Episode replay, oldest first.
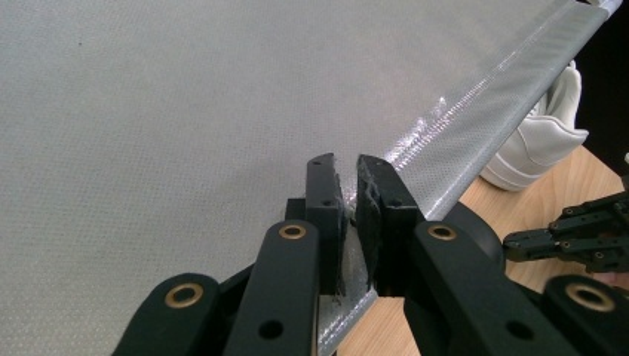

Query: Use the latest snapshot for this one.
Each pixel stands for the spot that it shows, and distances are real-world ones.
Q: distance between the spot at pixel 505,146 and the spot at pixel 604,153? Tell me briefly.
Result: It's about 28.6 centimetres.
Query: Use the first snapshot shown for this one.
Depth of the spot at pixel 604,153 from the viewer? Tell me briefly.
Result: About 50.0 centimetres.
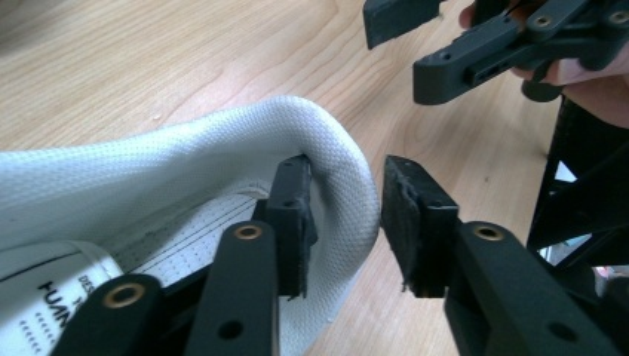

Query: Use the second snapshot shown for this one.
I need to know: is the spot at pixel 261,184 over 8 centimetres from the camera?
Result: yes
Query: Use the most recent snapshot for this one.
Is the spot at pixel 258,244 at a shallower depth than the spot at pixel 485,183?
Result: yes
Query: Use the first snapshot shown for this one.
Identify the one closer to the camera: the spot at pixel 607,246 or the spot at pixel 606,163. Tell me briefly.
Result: Looks like the spot at pixel 607,246.
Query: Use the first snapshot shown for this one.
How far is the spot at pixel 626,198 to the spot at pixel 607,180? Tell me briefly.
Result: ~22.2 centimetres
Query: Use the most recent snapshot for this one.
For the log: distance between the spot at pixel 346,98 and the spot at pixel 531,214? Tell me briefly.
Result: Around 19.5 centimetres.
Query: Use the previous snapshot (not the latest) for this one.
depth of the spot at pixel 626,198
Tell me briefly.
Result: Looks like 28.3 centimetres.
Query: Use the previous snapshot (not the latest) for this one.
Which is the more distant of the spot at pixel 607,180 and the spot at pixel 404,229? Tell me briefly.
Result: The spot at pixel 607,180.
